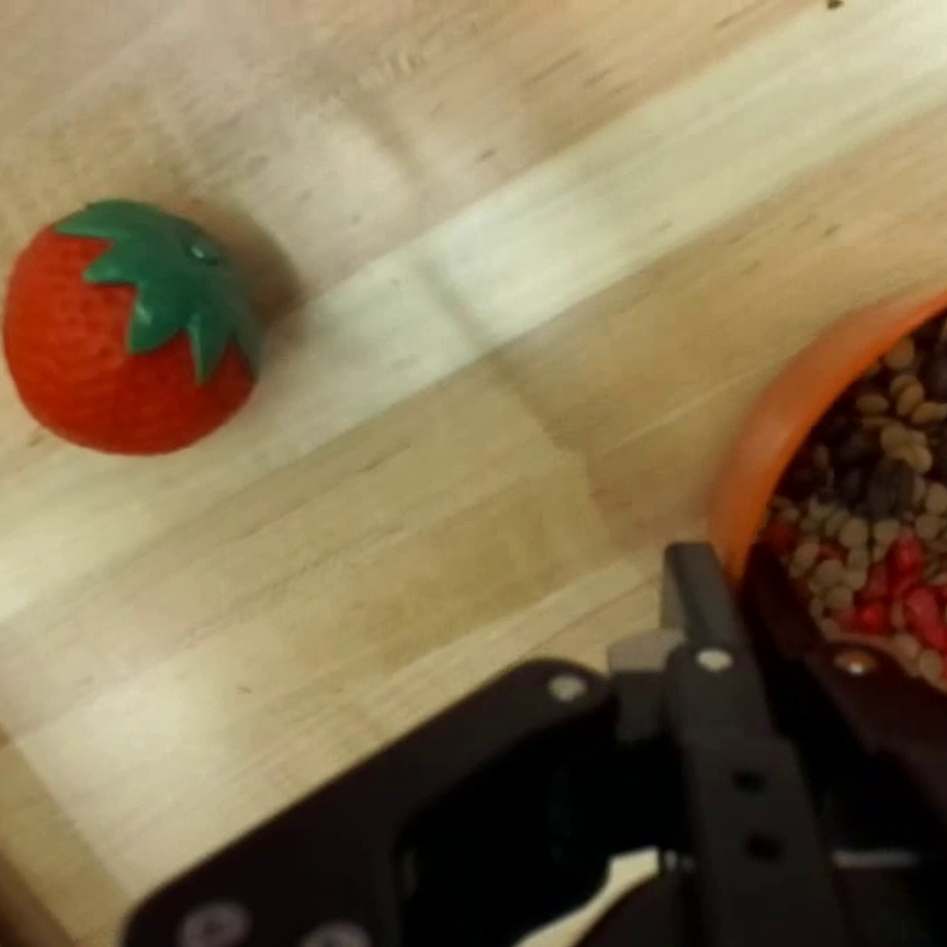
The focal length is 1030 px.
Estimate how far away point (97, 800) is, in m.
0.25
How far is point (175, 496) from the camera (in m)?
0.22
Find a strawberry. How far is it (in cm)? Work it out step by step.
Pixel: (122, 285)
Edge pixels: (69, 216), (183, 445)
Apparent span = sqrt((183 - 69)^2 + (445 - 216)^2) = 256 px
Actual span ≈ 4.3 cm
Depth = focal length * actual span / apparent span = 1030 * 4.3 / 256 = 17.3 cm
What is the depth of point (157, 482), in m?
0.22
